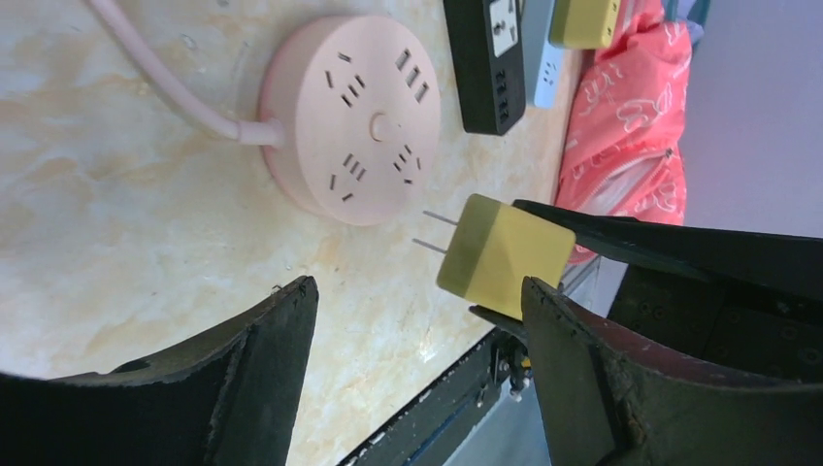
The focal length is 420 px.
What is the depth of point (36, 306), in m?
0.150
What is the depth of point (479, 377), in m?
0.479
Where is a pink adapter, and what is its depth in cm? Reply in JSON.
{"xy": [346, 128], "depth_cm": 20.5}
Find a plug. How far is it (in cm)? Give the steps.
Pixel: (510, 247)
Endpoints: (471, 301), (510, 206)
Size in the image = √((510 - 471)² + (301 - 206)²) = 103 px
True size ≈ 4.0 cm
Distance = focal length × true size / size in the image = 420 × 4.0 / 103 = 16.3 cm
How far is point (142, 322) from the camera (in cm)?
18.0
